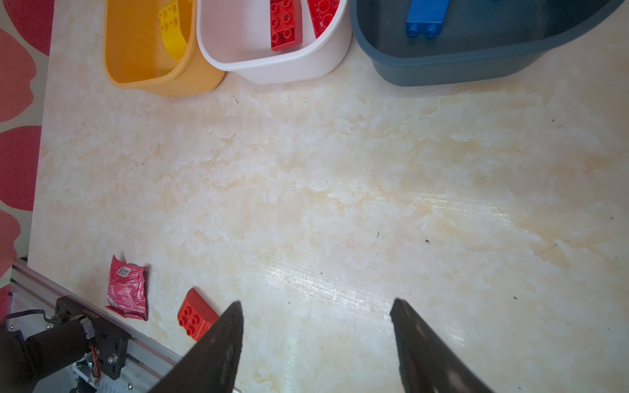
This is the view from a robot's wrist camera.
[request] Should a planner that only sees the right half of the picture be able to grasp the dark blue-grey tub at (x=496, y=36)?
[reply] Yes
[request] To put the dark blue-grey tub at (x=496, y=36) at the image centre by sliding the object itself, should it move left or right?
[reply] Left
